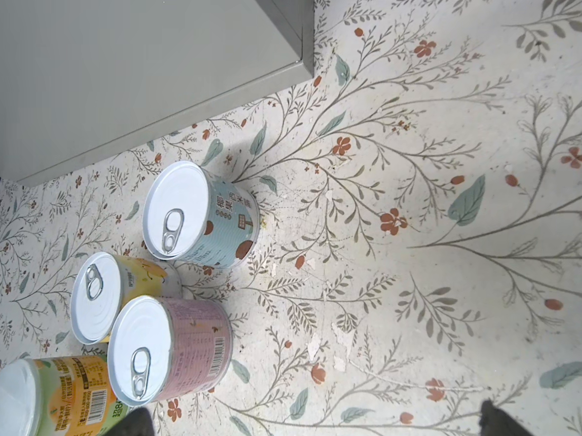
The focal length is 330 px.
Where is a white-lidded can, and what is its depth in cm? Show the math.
Location: (173, 339)
Endpoints: (108, 354), (232, 342)
Span in pixels = √((232 - 108)² + (354 - 342)²) = 125 px
Actual span ≈ 9.6 cm
Distance = focal length × actual span / span in pixels = 330 × 9.6 / 125 = 25.3 cm
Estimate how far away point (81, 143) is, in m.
0.413
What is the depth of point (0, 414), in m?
0.277
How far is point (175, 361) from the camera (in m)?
0.235
